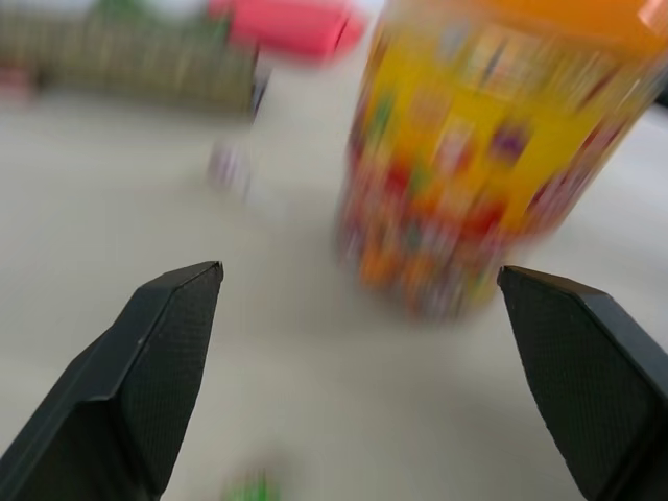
Q: Estimate depth: the jar at (492, 157).
A: 0.158 meters
Q: Depth of pixel (140, 343) from the viewer?
A: 0.062 meters
Q: Please give distance of the jar at (492, 157) from pixel (518, 90).
A: 0.026 meters
